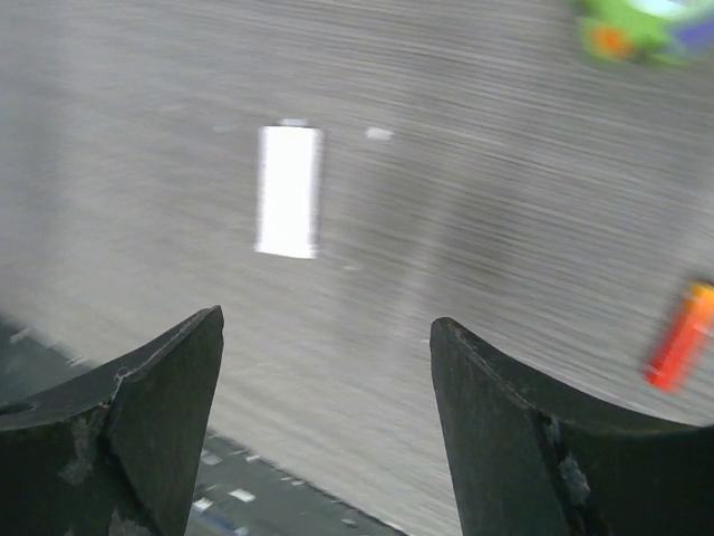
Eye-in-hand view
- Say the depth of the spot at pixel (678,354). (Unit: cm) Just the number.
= 18.4
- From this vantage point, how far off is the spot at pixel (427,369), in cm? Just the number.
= 22.9
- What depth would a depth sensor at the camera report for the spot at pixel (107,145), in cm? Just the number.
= 26.7
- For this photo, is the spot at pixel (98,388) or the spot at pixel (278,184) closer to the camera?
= spot at pixel (98,388)
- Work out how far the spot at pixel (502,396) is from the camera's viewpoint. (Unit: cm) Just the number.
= 8.8
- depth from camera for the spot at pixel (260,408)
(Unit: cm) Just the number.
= 26.8
